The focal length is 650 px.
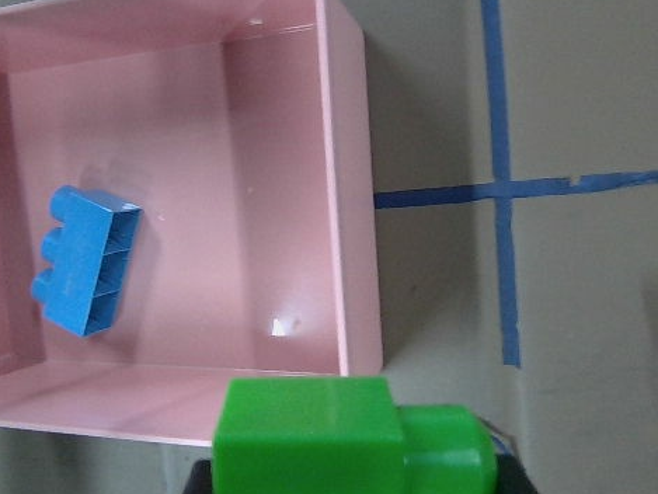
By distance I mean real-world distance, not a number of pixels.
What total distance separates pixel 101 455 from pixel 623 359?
37.7cm

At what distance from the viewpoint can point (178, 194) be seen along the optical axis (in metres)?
0.45

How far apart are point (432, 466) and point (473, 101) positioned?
0.932 ft

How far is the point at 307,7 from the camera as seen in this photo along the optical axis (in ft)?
1.21

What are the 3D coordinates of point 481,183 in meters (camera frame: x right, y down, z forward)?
(0.089, -0.037, 0.383)

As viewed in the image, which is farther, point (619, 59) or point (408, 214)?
point (408, 214)

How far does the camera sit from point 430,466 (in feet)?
0.44

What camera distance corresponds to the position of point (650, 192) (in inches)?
14.02

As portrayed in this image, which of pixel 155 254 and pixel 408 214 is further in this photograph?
pixel 155 254

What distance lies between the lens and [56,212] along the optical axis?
1.452 feet

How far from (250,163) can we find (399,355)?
156 millimetres

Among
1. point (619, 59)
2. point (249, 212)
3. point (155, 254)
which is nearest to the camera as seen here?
point (619, 59)

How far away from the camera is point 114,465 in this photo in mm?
495

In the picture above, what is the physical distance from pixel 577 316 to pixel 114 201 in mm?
307

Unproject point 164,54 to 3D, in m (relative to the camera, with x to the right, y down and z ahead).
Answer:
(-0.110, -0.130, 0.436)

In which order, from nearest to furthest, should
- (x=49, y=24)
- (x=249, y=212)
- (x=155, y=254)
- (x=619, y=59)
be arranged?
1. (x=619, y=59)
2. (x=49, y=24)
3. (x=249, y=212)
4. (x=155, y=254)

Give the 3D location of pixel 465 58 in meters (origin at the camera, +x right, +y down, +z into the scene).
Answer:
(0.078, -0.108, 0.378)

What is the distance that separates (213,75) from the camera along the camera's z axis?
0.43m

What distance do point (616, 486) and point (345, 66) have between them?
0.924 feet

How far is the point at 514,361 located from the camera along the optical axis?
389 mm

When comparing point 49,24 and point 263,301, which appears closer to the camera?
point 49,24

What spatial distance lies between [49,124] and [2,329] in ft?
0.54

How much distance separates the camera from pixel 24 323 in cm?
50.2
